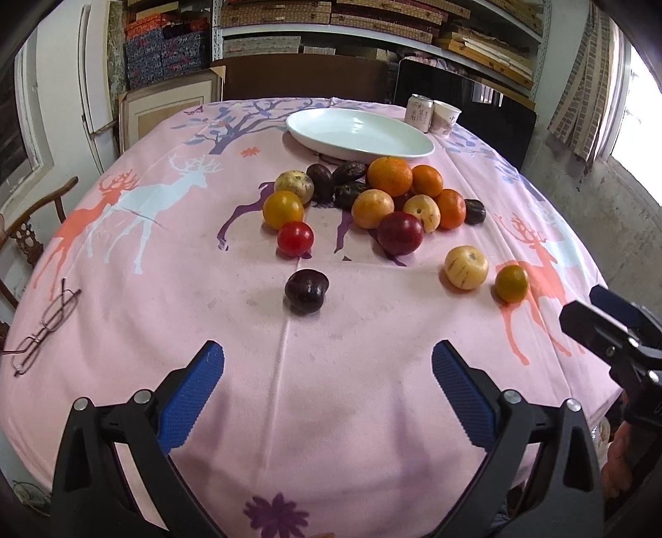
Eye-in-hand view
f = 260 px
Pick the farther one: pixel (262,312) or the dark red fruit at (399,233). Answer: the dark red fruit at (399,233)
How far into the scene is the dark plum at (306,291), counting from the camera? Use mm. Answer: about 172 mm
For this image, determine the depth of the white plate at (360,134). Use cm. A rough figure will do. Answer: about 43 cm
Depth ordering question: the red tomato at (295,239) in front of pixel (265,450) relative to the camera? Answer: no
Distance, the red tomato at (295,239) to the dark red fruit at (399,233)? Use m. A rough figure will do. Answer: about 0.09 m
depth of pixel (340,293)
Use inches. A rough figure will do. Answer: about 8 in
